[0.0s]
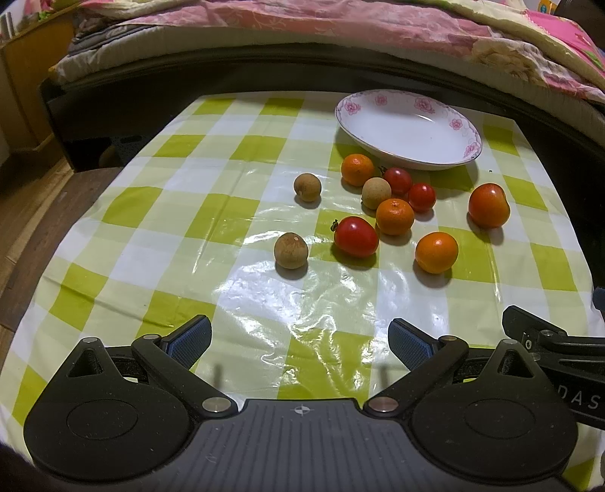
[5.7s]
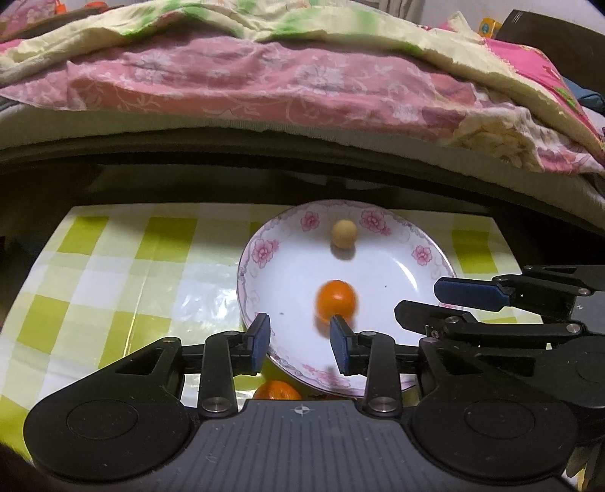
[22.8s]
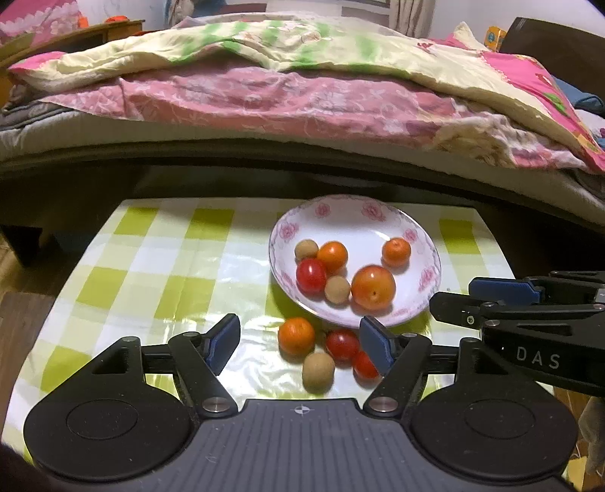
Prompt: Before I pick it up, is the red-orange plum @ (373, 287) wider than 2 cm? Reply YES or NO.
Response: YES

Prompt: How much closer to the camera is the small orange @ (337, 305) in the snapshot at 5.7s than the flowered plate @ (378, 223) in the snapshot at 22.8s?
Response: 14.7 cm

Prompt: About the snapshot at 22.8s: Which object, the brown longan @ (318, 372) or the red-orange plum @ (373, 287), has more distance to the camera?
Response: the red-orange plum

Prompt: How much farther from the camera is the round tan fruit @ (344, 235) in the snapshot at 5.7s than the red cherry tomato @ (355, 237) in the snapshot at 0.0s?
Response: 4.3 cm

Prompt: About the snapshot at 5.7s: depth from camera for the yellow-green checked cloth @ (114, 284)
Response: 22.0 cm

